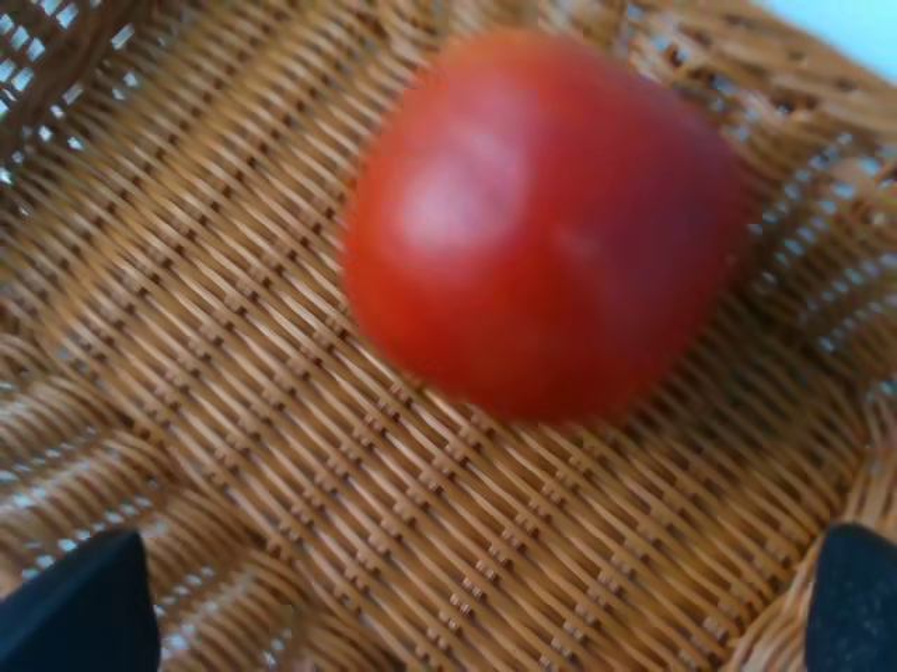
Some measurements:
Prompt: From the tips of the fingers, how far is it to the basket weave located at (x=210, y=352) (cm)? Use a full sentence.
Response: Distance from the claw tips to the basket weave located at (x=210, y=352) is estimated at 13.5 cm.

